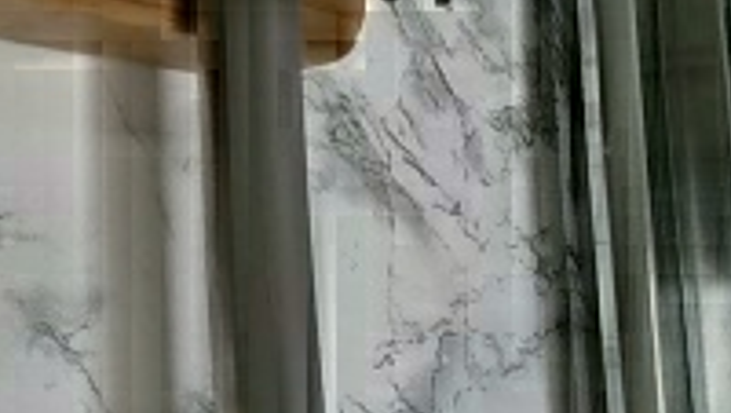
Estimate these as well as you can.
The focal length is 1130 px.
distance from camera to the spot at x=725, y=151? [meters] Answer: 0.33
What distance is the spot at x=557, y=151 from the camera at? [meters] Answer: 0.35
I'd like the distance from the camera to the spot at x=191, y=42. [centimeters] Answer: 19
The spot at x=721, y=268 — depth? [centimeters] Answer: 32
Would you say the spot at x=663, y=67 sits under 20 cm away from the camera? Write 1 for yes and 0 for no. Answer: 0
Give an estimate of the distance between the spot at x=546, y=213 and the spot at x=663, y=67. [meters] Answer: 0.05
